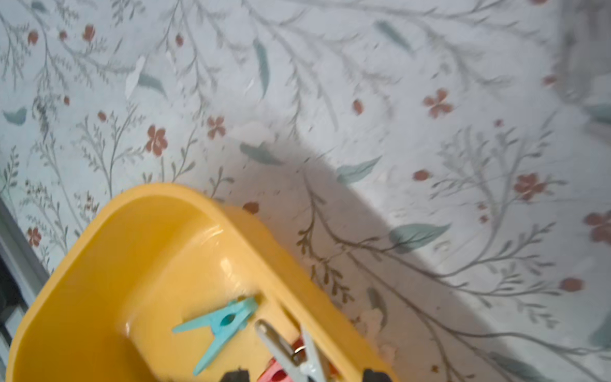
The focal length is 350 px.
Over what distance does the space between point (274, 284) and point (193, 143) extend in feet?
0.419

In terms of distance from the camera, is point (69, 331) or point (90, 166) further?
point (90, 166)

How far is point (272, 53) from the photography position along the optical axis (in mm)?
215

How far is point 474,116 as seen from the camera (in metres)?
0.180

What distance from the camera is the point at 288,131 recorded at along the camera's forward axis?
0.689 ft

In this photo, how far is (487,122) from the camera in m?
0.178

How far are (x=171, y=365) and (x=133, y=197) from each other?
12.2cm

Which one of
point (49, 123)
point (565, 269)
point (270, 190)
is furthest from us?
point (49, 123)

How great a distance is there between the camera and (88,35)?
26.0cm

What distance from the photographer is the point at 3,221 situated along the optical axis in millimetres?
275

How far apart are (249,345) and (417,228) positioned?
0.118 metres

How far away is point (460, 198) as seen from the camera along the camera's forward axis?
0.592ft

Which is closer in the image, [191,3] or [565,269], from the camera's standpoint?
[565,269]

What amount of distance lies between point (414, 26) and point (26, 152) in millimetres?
298

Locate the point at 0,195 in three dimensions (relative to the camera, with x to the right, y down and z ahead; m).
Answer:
(-0.248, 0.004, 0.281)

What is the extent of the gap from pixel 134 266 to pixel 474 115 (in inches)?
8.14

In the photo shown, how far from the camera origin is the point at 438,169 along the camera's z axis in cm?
18.4

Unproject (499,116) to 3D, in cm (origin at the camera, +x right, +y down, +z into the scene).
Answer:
(9.8, -3.5, 17.7)

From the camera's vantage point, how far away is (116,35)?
0.252 m

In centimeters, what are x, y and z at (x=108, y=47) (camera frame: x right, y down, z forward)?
(-14.3, -9.7, 25.4)

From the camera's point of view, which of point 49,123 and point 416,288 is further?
point 49,123

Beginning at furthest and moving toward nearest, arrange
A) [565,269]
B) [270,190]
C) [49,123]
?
[49,123] → [270,190] → [565,269]

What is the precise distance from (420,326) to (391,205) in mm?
62
